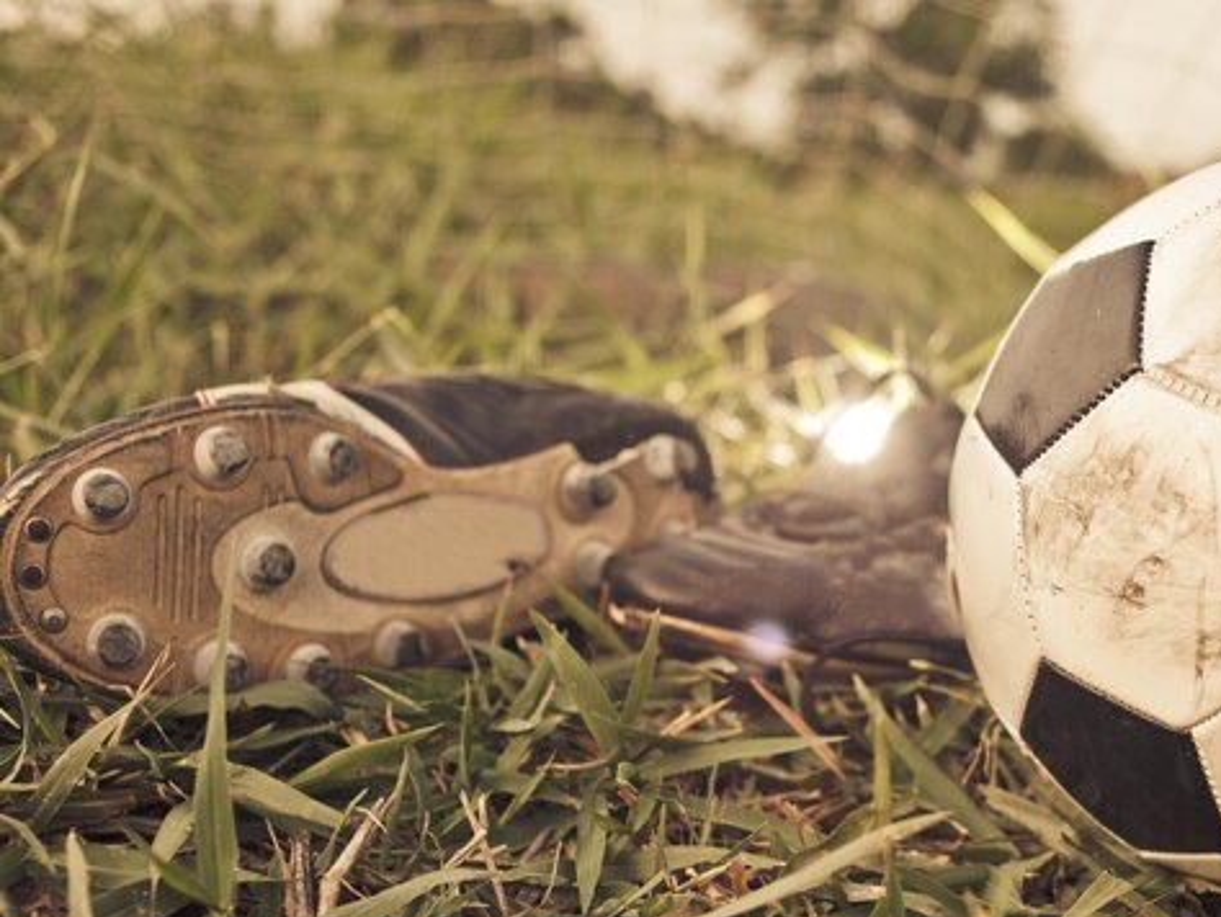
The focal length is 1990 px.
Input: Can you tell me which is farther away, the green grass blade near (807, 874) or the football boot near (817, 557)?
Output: the football boot
